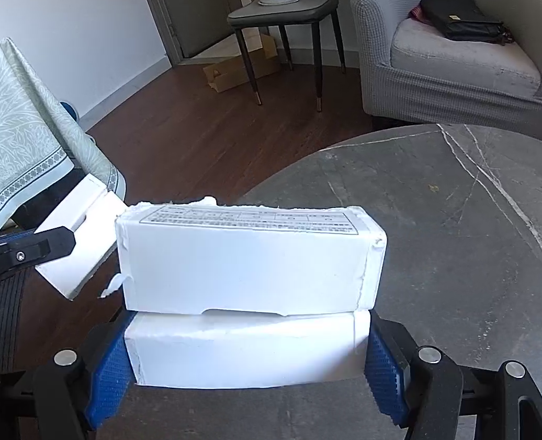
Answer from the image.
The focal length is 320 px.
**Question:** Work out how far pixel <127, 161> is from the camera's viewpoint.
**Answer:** It's roughly 133cm from the lens.

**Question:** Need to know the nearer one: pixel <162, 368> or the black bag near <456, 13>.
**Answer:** Pixel <162, 368> is nearer the lens.

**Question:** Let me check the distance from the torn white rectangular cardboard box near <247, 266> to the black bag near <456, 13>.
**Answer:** I'd say 121cm.

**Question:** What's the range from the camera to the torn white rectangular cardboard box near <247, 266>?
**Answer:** Looks like 8cm.

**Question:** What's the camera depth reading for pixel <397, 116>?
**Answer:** It's roughly 96cm from the lens.

